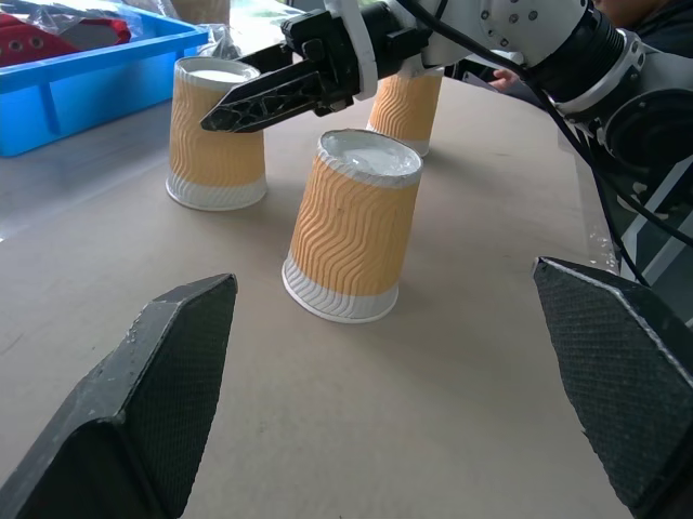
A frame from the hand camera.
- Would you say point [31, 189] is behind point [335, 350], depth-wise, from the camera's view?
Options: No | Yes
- Yes
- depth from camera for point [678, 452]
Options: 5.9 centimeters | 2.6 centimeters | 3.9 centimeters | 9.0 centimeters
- 5.9 centimeters
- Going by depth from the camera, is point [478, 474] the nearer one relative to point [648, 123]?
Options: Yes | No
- Yes
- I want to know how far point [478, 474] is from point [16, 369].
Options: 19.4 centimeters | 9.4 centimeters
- 19.4 centimeters
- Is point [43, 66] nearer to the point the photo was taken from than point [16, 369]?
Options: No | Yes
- No
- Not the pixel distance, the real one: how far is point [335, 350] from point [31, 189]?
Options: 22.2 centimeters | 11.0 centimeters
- 22.2 centimeters
